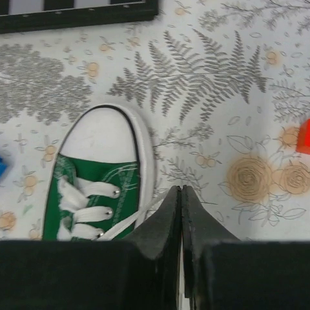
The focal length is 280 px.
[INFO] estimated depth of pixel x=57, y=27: 31.1 centimetres
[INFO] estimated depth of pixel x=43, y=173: 28.9 centimetres
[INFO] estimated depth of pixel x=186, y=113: 27.1 centimetres
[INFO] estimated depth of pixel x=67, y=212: 21.9 centimetres
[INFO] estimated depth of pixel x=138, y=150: 23.8 centimetres
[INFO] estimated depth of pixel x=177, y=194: 12.8 centimetres
